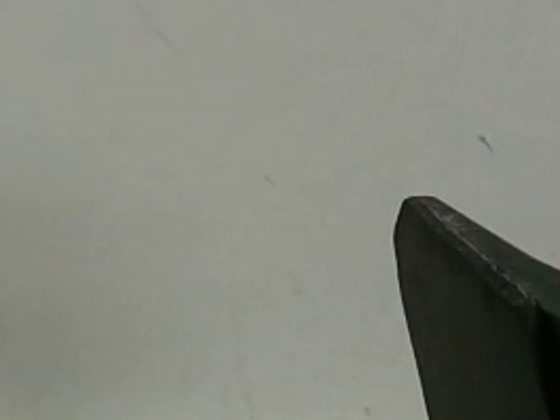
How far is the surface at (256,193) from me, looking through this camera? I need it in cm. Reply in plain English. The depth is 43 cm.
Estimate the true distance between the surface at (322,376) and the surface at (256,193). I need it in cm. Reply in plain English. Somewhere around 10 cm.
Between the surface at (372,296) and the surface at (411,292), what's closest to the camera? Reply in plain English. The closer one is the surface at (411,292).
